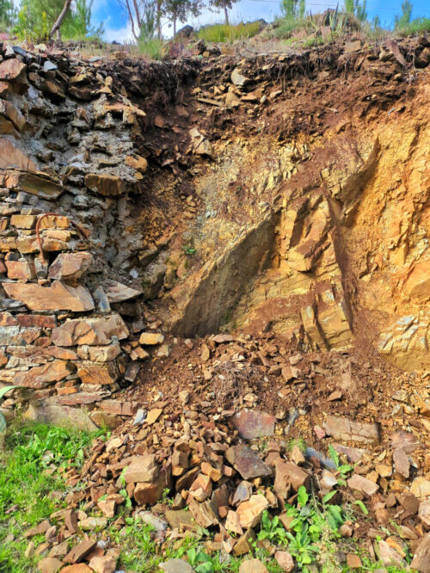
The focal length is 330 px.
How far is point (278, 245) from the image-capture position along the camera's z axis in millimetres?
4797

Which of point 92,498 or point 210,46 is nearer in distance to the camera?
point 92,498

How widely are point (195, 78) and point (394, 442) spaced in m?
6.41

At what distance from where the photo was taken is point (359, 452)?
3422 mm

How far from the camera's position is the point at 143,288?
4.52m

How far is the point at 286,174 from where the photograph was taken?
4.96 metres

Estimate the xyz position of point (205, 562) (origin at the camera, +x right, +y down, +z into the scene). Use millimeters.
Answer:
(-64, 1956, 2324)

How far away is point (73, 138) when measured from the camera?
4777mm

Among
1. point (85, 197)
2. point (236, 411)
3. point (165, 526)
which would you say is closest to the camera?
point (165, 526)

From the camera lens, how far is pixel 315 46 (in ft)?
19.7

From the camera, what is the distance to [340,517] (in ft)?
9.01

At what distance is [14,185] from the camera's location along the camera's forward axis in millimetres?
3818

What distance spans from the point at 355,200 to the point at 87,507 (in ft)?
16.4

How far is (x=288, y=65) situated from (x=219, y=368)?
513 cm

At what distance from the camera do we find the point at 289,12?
848cm

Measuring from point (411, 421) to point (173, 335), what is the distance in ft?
9.69

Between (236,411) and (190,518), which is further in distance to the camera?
(236,411)

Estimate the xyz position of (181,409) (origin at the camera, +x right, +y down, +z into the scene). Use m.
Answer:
(-0.36, 1.30, 3.47)

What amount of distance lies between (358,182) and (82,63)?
15.4 ft

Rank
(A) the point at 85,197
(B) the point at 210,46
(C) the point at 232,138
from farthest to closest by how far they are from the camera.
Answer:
(B) the point at 210,46 > (C) the point at 232,138 > (A) the point at 85,197

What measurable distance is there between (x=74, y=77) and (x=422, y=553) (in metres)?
6.87

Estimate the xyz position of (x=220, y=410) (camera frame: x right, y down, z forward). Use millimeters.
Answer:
(60, 1341, 3533)
